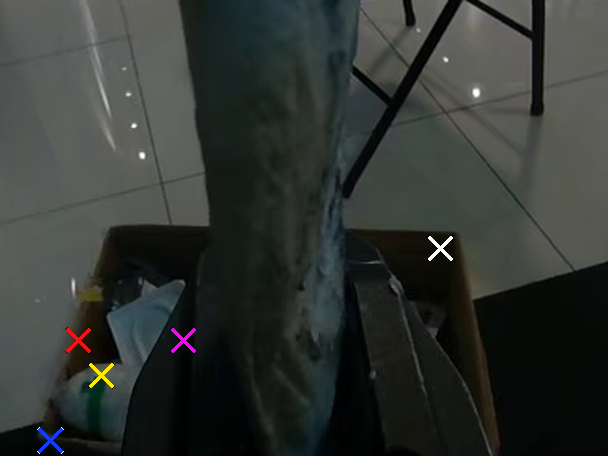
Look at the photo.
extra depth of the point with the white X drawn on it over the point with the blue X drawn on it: 16.4 centimeters
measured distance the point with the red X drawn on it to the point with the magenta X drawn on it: 63.4 centimeters
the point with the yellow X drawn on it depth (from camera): 59.7 centimeters
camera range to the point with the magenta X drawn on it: 7.5 centimeters
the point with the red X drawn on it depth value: 65.8 centimeters
